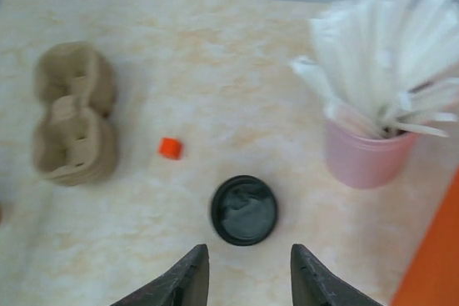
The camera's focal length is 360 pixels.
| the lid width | 91 mm. |
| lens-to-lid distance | 495 mm. |
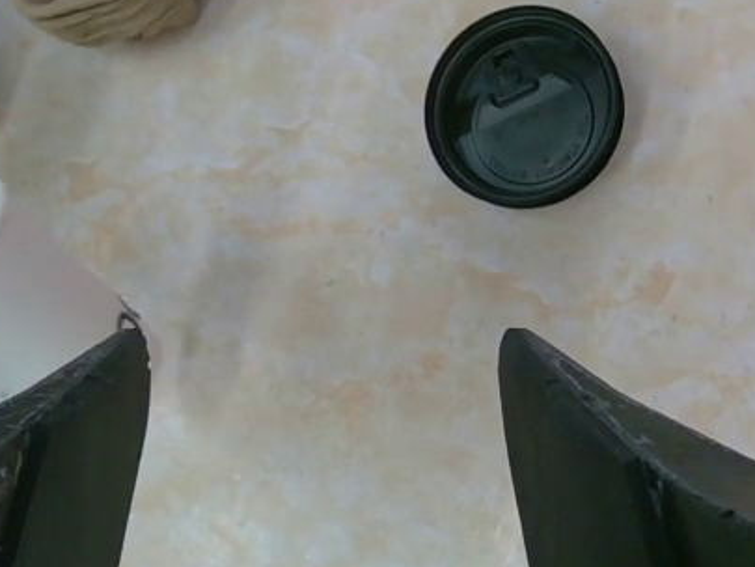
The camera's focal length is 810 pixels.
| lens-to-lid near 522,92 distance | 385 mm. |
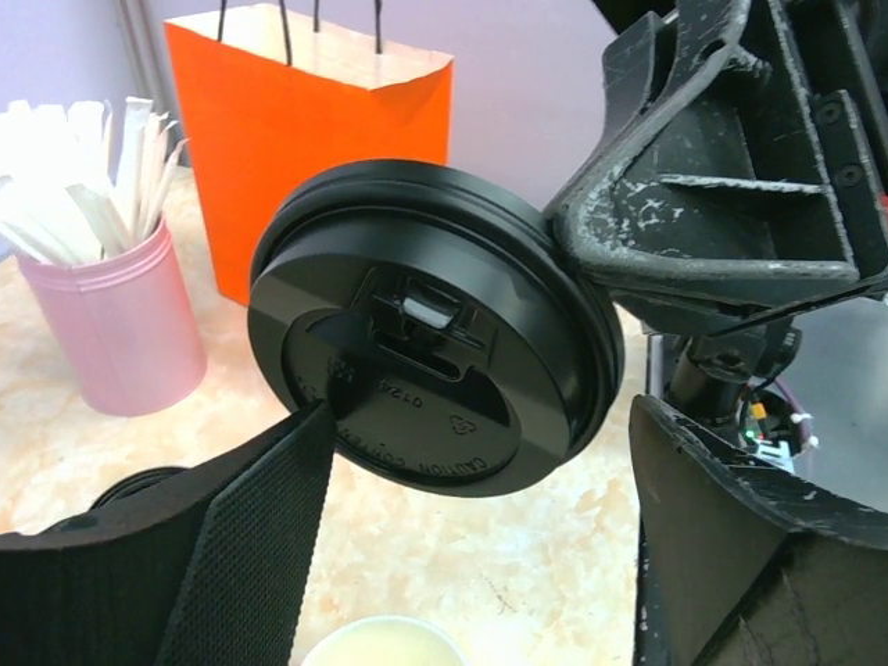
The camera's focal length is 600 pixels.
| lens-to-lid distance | 111 mm. |
